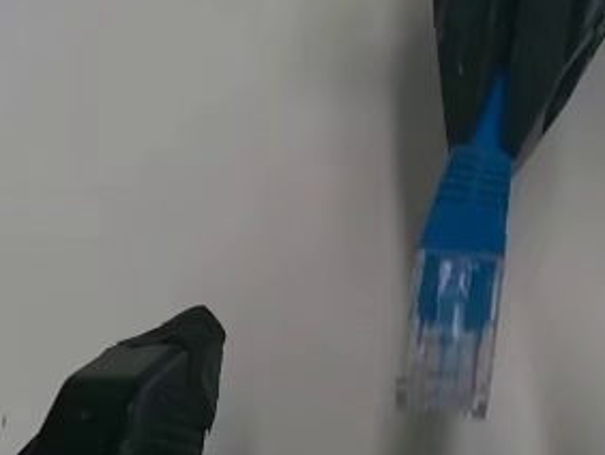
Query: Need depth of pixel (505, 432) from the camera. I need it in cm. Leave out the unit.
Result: 15.0
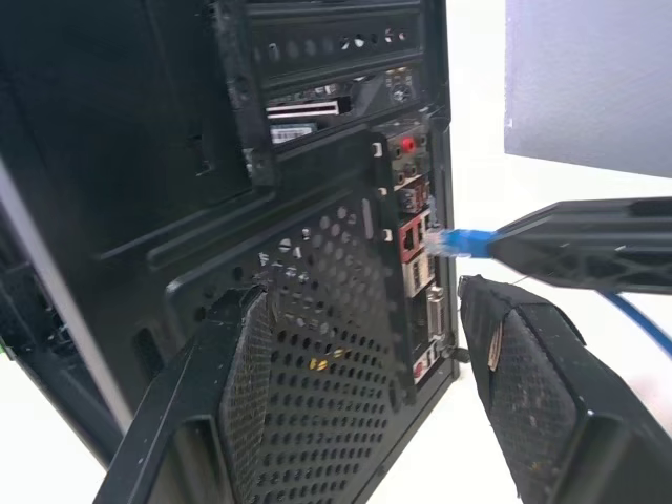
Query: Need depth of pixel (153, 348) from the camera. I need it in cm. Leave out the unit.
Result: 11.6
